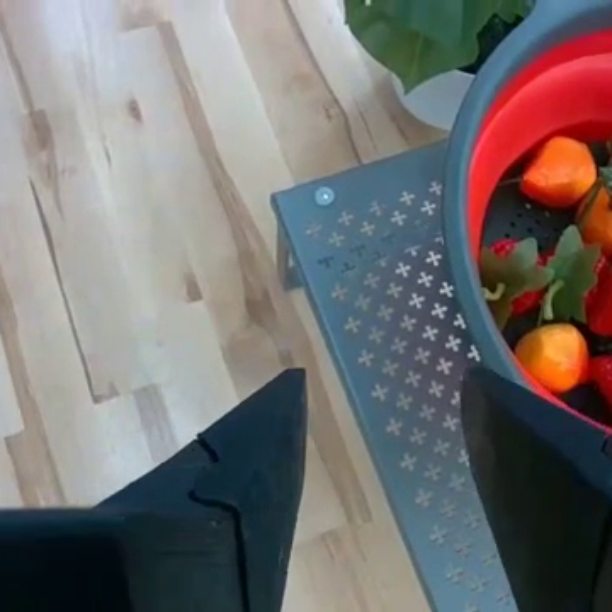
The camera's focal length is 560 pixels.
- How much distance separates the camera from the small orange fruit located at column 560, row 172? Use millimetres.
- 243 mm.
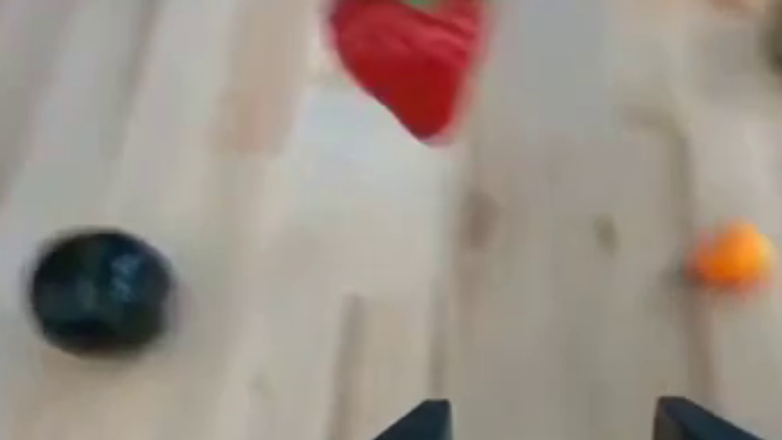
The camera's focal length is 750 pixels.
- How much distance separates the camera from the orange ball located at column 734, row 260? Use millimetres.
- 354 mm.
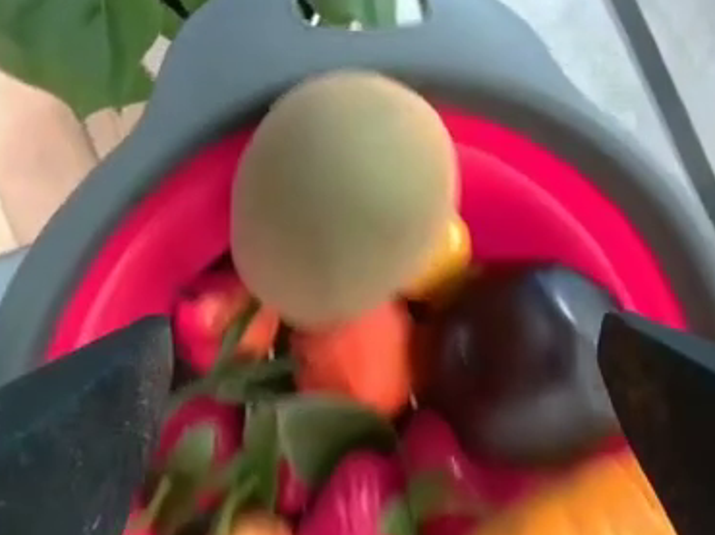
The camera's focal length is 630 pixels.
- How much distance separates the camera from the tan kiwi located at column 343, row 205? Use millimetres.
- 129 mm.
